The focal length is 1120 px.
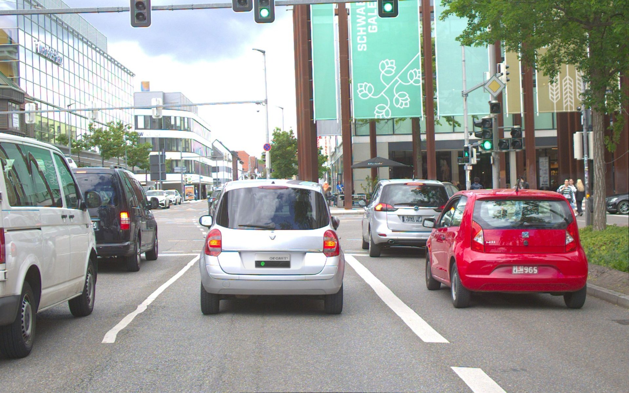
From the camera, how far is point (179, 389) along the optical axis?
27.6ft

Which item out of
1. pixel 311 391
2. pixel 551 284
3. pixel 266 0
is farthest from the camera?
pixel 266 0

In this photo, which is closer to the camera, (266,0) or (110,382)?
(110,382)

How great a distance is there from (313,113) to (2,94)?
64.4 feet

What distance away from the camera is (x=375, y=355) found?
9.98 meters

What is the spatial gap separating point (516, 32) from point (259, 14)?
366 inches

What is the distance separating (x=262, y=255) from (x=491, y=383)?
4286mm

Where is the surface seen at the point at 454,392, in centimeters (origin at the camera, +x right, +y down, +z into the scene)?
(104, 144, 818)

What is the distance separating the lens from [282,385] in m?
8.49

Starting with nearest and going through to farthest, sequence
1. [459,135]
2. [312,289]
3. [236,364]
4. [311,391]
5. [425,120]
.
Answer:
[311,391] → [236,364] → [312,289] → [425,120] → [459,135]

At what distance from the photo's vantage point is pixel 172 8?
28.0 metres

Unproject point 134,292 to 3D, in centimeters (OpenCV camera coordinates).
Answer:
(-252, 142, 1590)

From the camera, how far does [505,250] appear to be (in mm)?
13239

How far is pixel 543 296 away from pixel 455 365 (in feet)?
13.1

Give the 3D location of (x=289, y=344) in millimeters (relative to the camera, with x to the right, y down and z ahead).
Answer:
(-220, 1423, 10606)

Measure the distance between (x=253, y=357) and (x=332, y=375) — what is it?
3.87 feet

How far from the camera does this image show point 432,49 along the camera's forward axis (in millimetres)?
61841

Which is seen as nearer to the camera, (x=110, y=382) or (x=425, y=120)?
(x=110, y=382)

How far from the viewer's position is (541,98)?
191ft

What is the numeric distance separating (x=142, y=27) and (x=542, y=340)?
18607mm

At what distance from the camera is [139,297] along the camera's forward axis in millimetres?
15204

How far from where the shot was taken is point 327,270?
485 inches

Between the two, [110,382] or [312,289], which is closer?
[110,382]
